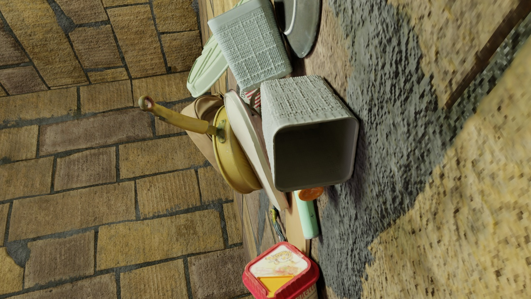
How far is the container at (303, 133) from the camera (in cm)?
44.2
